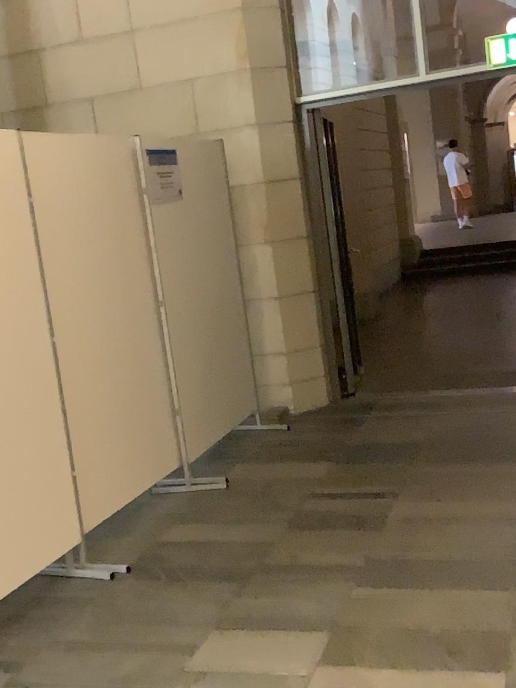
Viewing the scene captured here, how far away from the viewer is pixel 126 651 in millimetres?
3304

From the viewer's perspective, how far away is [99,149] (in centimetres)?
447

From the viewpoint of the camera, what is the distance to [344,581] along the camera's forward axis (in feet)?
12.0

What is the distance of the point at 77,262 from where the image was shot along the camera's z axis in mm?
4235

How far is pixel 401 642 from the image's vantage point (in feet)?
10.2

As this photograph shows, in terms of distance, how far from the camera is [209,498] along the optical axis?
16.0ft

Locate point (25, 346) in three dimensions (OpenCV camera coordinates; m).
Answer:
(-0.95, 0.01, 3.81)

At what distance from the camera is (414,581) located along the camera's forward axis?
3575mm

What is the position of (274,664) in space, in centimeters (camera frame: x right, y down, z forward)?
(5, 105, 307)

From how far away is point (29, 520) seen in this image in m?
3.80

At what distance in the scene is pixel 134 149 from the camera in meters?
4.74

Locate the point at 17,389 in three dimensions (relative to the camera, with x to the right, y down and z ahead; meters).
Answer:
(-0.97, 0.18, 3.74)
